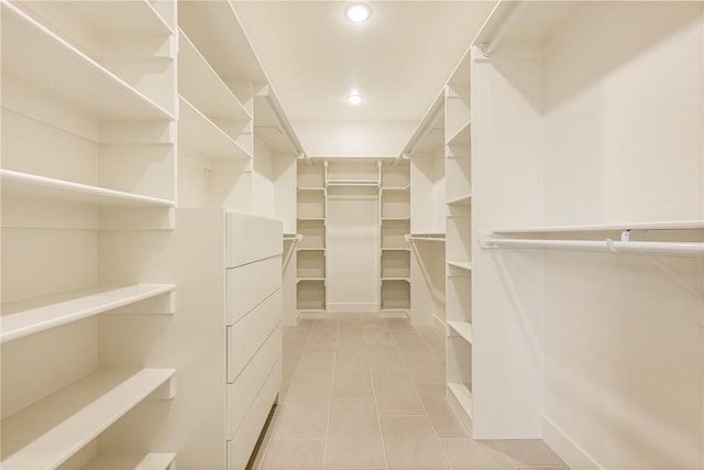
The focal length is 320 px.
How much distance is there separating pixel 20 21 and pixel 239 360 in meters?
1.24

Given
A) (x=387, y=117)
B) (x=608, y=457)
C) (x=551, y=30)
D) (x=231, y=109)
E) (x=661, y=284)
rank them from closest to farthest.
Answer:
(x=661, y=284)
(x=608, y=457)
(x=551, y=30)
(x=231, y=109)
(x=387, y=117)

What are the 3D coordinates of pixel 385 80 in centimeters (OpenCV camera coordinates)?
(34, -158, 331)

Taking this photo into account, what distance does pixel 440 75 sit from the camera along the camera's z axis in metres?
3.21

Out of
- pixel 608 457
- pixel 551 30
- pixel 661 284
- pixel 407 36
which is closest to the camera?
pixel 661 284

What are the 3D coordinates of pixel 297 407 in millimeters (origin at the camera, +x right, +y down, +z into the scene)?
(-355, 1127, 2113)

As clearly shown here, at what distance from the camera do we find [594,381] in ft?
4.72

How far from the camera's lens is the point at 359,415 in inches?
79.6

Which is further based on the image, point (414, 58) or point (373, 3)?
point (414, 58)

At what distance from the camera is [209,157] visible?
92.1 inches

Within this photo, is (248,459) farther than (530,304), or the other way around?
(530,304)

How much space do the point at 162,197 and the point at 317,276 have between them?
3.46m

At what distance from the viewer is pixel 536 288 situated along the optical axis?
5.81ft

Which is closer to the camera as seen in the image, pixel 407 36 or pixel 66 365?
pixel 66 365

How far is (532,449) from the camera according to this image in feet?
5.55

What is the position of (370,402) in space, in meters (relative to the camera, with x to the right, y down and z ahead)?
(0.12, 1.13, 2.19)

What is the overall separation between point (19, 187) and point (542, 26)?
2.20 m

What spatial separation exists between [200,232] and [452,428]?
175 centimetres

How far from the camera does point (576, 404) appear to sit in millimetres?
1539

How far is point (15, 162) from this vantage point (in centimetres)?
101

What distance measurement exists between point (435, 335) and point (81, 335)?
10.7ft

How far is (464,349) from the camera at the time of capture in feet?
7.46

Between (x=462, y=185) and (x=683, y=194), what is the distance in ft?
4.01
